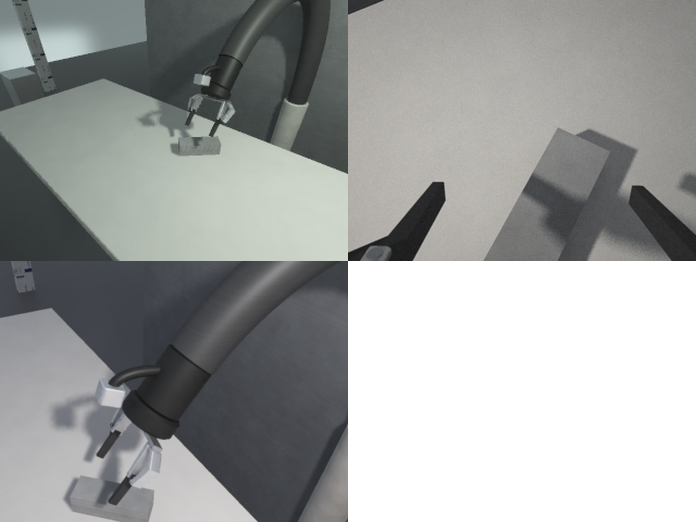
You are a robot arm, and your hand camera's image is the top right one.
what is distance of the block seen at (550, 201) to the camera
(in m)
Around 0.151 metres
What's the depth to pixel (437, 115)? (in m)
Around 0.237 metres
Under 0.3 metres from the camera, pixel (518, 257)?
Yep
In terms of distance to the camera, which is greater: pixel (594, 189) or pixel (620, 47)?
Pixel (620, 47)
Which is farther out, pixel (488, 52) or pixel (496, 156)?
Pixel (488, 52)
Tell me the distance between the camera and pixel (522, 147). (in m)
Around 0.207 metres
